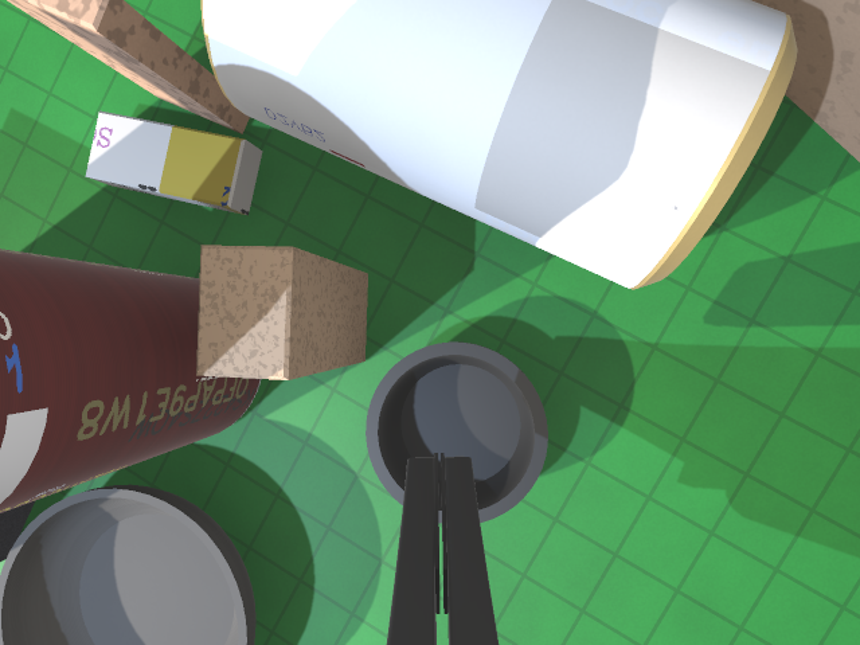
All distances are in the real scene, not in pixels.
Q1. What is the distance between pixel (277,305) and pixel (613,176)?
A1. 73 millimeters

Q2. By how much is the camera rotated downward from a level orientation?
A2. 82°

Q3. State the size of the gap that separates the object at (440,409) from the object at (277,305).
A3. 10 millimeters

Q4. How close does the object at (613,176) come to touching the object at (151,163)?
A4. 12 millimeters

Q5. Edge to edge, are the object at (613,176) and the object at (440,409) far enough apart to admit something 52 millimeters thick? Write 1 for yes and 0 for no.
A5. 0

